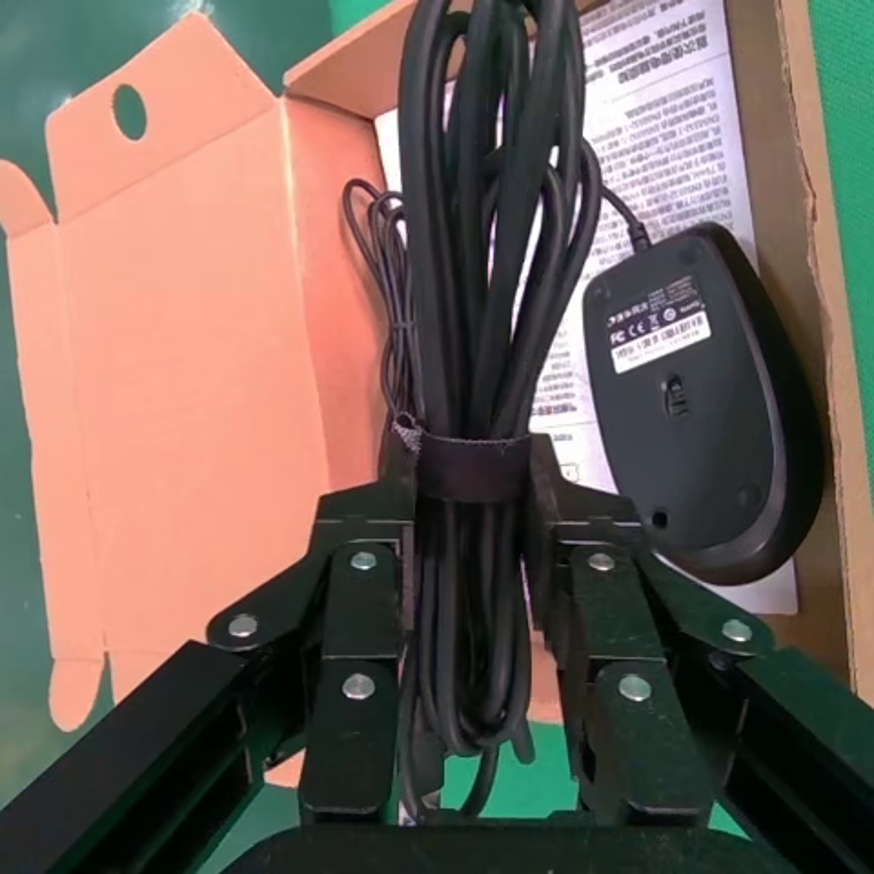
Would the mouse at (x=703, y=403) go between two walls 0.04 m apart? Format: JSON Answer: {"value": false}
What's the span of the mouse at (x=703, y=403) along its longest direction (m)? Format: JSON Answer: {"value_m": 0.101}
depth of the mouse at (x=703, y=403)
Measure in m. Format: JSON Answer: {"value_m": 0.228}
